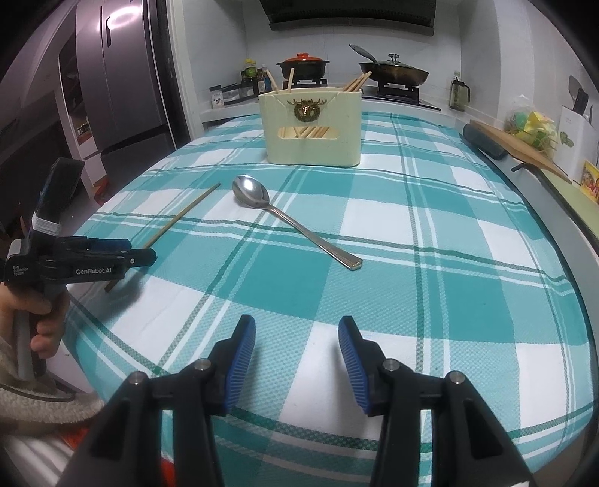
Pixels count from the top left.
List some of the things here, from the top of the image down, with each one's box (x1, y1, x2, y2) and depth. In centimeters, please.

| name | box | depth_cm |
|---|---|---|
| black pot | [277, 53, 329, 81] | 75.5 |
| gas stove | [283, 79, 327, 90] | 84.5 |
| gas stove | [362, 82, 441, 111] | 71.5 |
| cream plastic utensil holder | [259, 87, 361, 167] | 31.8 |
| silver metal spoon | [232, 175, 362, 270] | 26.9 |

